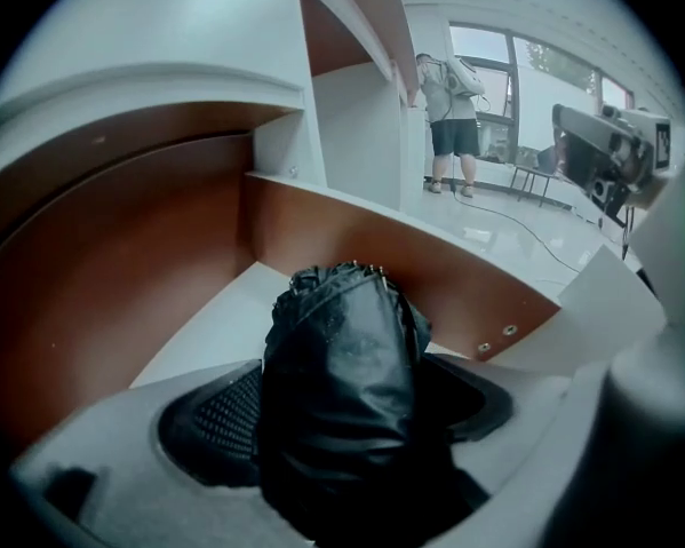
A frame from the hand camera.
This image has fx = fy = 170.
Question: Work out how far point (x=467, y=206) is from the camera's viewpoint.
[A] 134 centimeters [B] 259 centimeters [C] 501 centimeters
Answer: A

Question: what's the real distance point (x=462, y=143) to point (x=471, y=179)
[A] 19 centimeters [B] 40 centimeters [C] 180 centimeters [D] 85 centimeters
Answer: B

Question: What's the spatial distance between point (x=467, y=206) and point (x=444, y=157)?
[A] 66 centimeters [B] 102 centimeters
Answer: A

Question: How far apart, point to point, are point (x=428, y=192) and point (x=416, y=212)?
[A] 40 centimeters [B] 151 centimeters [C] 78 centimeters
Answer: C

Question: Depth estimate for point (x=428, y=192), please.
[A] 345 centimeters [B] 91 centimeters [C] 46 centimeters [D] 177 centimeters
Answer: D

Question: Which of point (x=444, y=157) and point (x=416, y=212) is at the greater distance from the camera?
[A] point (x=444, y=157) [B] point (x=416, y=212)
Answer: A

